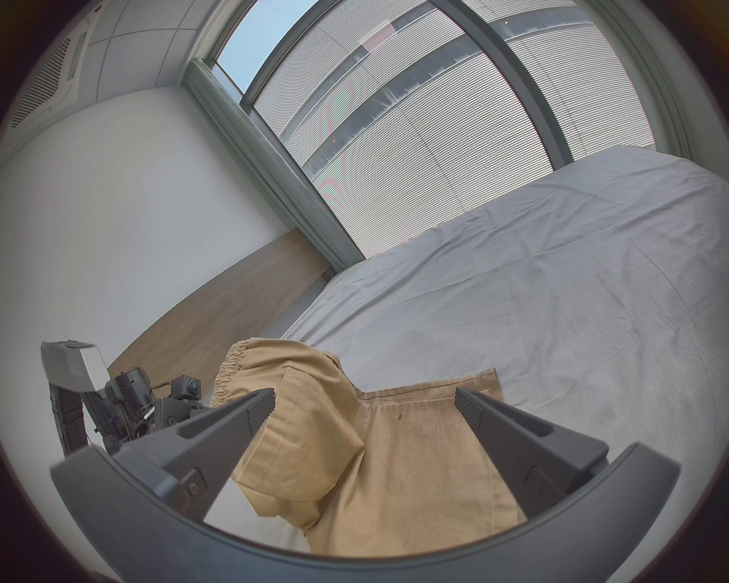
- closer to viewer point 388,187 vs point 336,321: point 336,321
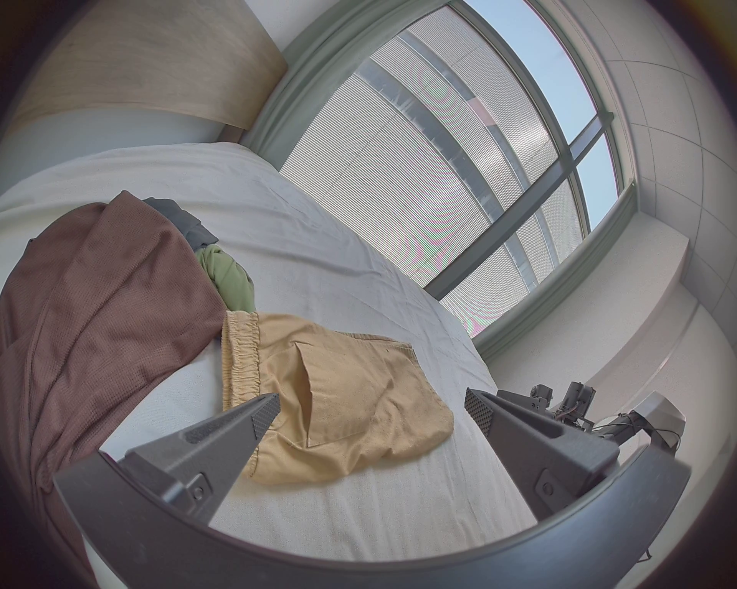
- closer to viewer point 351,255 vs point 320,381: point 320,381
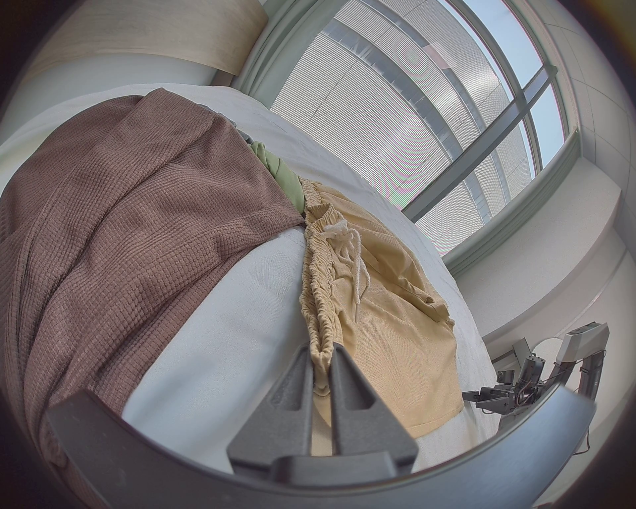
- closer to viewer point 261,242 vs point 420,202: point 261,242
